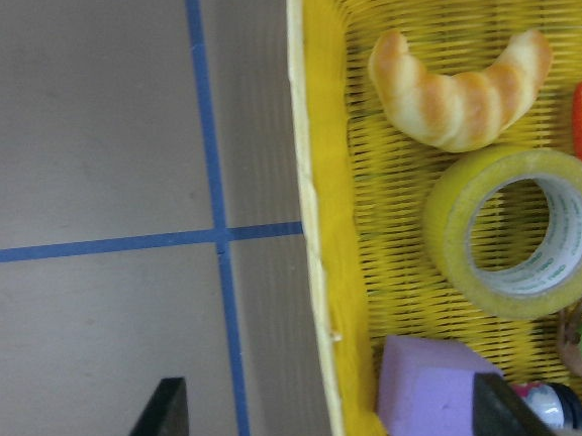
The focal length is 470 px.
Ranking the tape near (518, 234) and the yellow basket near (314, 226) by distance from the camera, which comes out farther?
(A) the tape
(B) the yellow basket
(A) the tape
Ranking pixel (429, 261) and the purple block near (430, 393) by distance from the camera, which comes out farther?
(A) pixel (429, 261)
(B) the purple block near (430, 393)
(A) pixel (429, 261)
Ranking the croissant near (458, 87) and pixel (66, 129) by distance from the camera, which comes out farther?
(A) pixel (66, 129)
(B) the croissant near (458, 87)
(A) pixel (66, 129)
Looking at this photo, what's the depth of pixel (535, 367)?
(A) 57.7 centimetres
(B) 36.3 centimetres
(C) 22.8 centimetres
(B) 36.3 centimetres
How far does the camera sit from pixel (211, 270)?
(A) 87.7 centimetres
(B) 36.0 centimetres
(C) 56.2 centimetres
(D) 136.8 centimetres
(B) 36.0 centimetres
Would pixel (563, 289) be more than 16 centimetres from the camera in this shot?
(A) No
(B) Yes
(B) Yes
